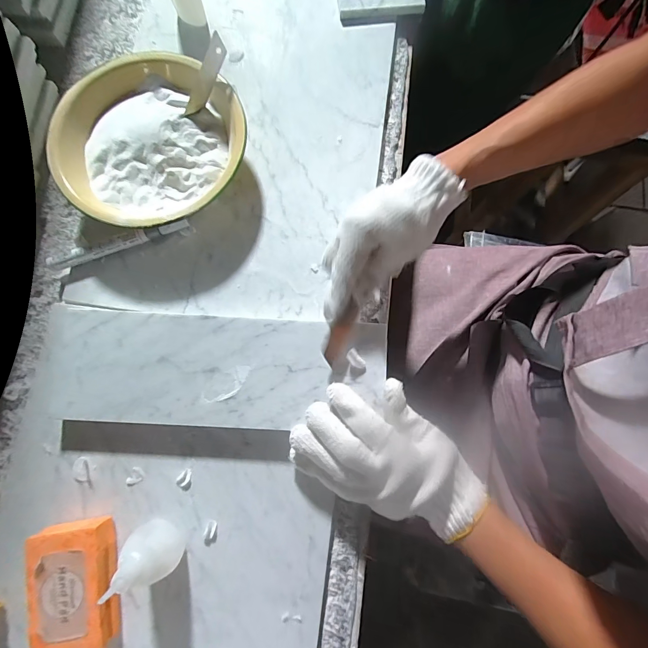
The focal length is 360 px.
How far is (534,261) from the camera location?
41.7 centimetres

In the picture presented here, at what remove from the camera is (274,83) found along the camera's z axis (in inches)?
16.58

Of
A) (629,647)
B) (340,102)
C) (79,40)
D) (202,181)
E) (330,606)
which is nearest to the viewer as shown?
(629,647)

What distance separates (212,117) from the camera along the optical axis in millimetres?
385

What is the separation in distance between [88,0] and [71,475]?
1.952ft

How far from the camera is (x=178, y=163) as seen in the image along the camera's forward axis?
378 mm

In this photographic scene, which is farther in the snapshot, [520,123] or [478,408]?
[478,408]

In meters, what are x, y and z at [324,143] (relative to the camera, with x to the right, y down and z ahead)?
(0.001, -0.204, 0.405)

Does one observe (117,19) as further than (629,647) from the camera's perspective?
Yes

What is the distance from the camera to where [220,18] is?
435mm

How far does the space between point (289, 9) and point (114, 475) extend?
559 mm

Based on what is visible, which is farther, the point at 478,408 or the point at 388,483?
the point at 478,408

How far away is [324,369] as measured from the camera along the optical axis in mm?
330

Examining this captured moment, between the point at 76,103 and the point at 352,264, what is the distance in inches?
13.27

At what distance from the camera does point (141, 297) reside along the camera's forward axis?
37.2cm

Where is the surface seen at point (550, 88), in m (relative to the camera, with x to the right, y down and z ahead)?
(0.185, -0.193, 0.293)

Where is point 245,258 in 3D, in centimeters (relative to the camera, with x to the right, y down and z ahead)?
(-8.3, -6.9, 38.0)

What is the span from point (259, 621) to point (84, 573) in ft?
0.507

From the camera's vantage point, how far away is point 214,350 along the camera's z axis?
338 mm

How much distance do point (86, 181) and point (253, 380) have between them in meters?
0.277

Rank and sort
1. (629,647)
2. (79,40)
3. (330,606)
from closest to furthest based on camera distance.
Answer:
(629,647) < (330,606) < (79,40)

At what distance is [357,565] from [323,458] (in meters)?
0.120

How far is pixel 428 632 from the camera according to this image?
1.019m
